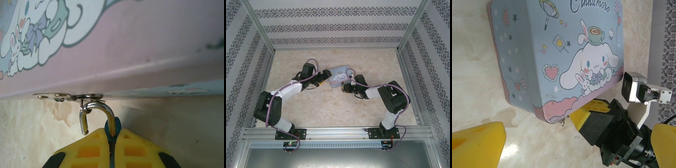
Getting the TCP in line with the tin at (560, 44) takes seventeen millimetres to the left and thirty-two millimetres up.
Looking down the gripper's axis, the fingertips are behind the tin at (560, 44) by seventy-five millimetres.
